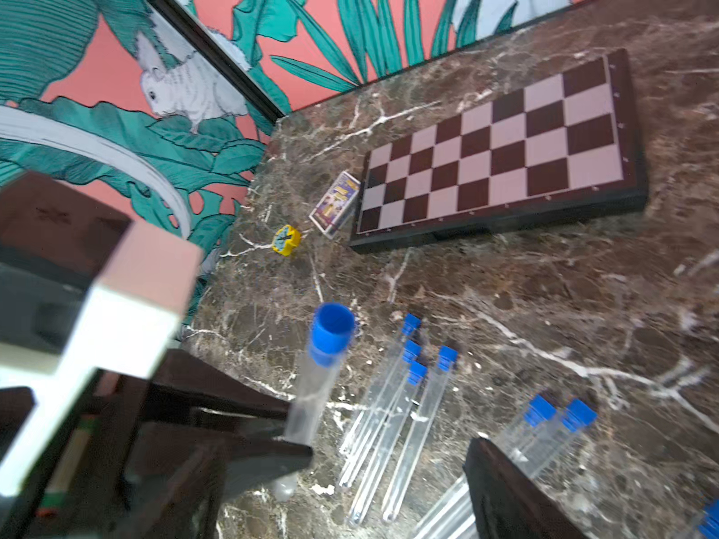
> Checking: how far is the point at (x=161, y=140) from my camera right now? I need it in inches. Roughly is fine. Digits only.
24
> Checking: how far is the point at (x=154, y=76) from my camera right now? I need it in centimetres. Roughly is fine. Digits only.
58
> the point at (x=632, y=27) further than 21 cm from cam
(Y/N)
Y
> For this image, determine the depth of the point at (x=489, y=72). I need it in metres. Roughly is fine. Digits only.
0.40
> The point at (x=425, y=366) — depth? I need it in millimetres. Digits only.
300
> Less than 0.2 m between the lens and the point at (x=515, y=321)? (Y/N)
N
